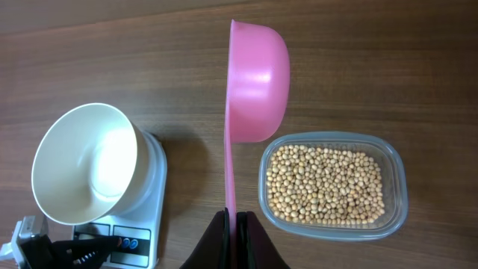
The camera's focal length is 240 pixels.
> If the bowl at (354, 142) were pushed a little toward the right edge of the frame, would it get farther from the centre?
Yes
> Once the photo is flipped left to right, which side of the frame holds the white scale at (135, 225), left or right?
Right
